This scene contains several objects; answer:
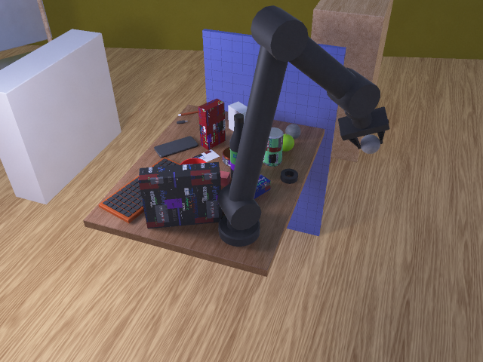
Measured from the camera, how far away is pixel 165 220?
133.8cm

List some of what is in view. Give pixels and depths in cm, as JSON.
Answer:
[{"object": "card", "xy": [207, 155], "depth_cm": 163.4}, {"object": "can", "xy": [274, 148], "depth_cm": 152.9}]

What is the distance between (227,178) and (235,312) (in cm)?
82.0

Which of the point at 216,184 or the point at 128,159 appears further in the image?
the point at 128,159

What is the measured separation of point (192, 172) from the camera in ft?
4.14

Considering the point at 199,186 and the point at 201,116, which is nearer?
the point at 199,186

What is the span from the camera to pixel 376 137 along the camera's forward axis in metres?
1.33

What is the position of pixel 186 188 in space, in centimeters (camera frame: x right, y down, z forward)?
(-15.3, 2.0, 127.2)

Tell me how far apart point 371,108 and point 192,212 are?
57.0 centimetres

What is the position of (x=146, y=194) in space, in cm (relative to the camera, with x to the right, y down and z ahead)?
(-26.1, 3.8, 127.0)

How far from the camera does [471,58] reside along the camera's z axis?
13.450 ft

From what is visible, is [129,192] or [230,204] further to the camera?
[129,192]

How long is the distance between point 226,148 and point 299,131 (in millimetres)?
288

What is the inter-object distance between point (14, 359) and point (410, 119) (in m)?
2.83

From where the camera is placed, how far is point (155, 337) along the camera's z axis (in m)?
1.95

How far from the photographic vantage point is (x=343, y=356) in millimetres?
1879

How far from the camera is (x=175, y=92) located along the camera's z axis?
3.65 meters

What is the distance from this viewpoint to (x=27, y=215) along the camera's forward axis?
2.55m
